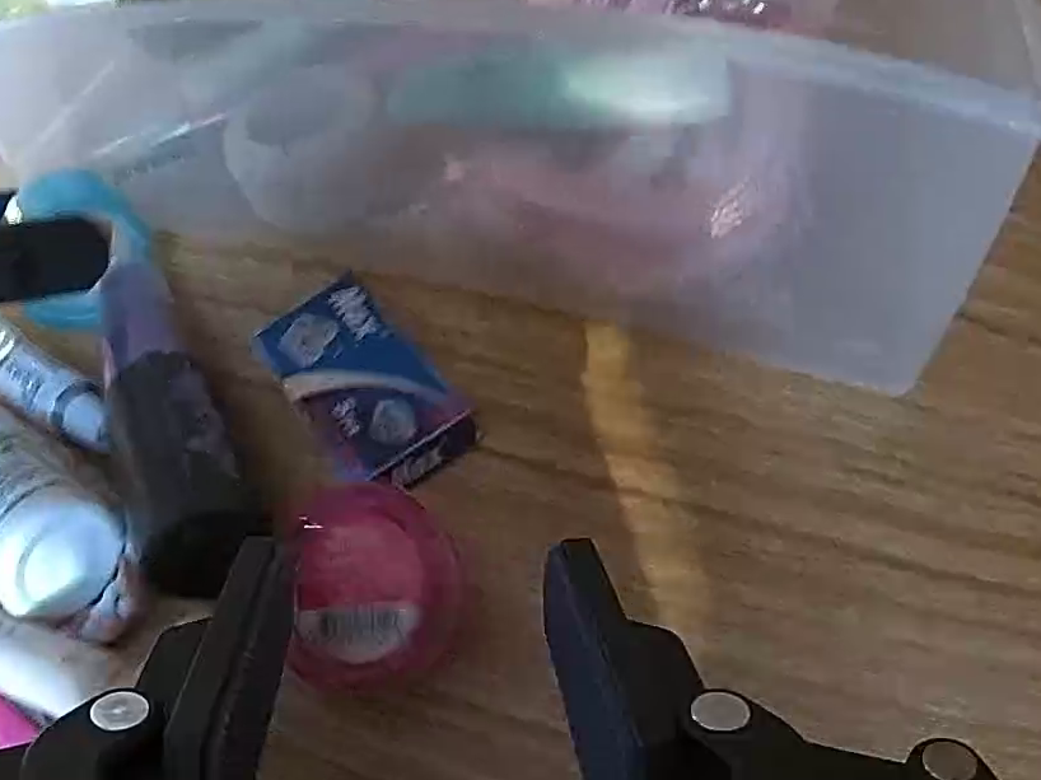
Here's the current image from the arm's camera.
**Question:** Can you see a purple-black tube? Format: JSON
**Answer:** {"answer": true}

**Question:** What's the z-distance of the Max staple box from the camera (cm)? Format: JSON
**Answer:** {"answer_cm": 15.5}

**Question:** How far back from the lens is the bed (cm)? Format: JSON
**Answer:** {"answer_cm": null}

